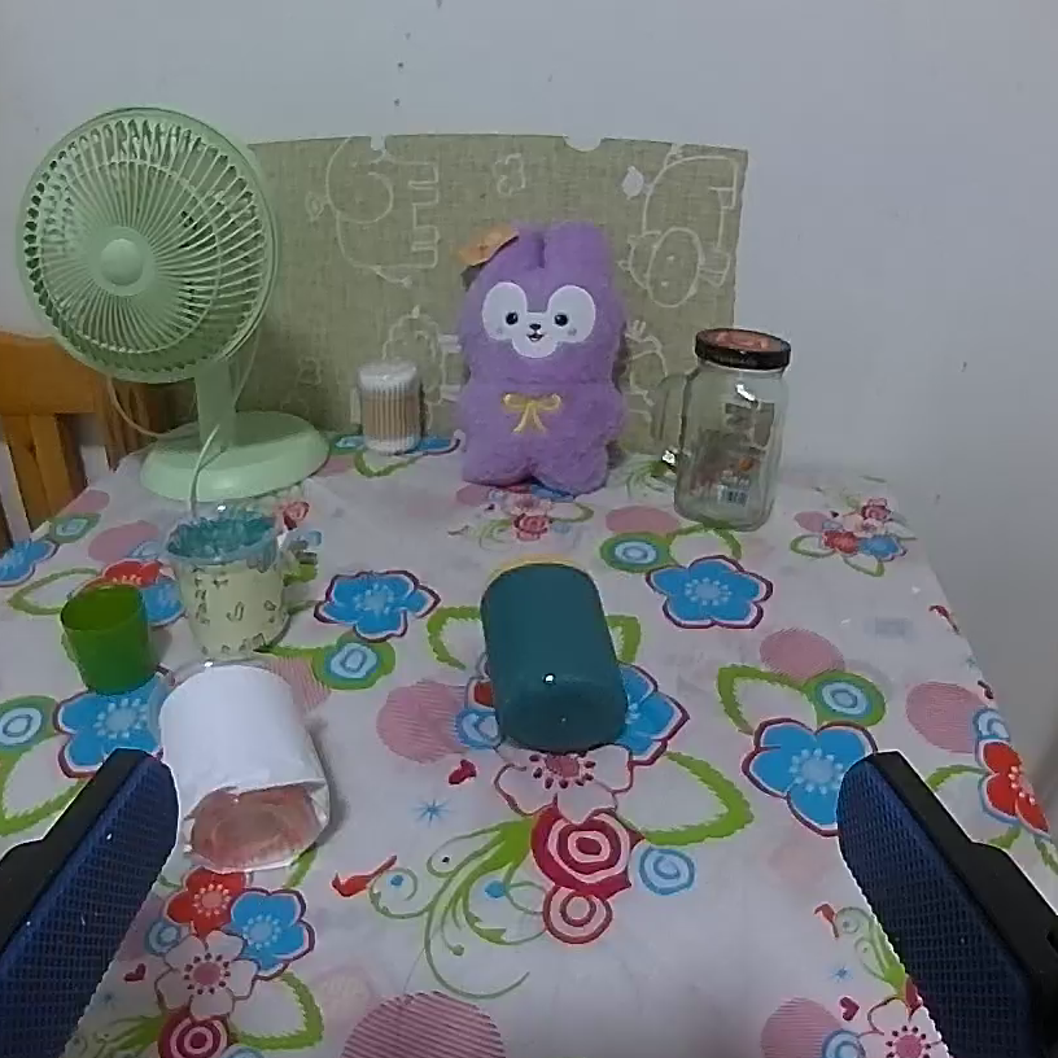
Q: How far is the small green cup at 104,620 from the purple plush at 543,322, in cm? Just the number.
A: 39.5
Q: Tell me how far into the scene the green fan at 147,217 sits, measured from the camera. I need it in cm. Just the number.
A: 49.1
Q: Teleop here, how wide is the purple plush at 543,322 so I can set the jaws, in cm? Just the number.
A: 12.2
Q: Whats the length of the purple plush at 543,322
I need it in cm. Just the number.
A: 21.8
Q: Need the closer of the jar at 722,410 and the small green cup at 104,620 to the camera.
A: small green cup
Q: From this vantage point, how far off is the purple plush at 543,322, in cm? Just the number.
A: 62.0
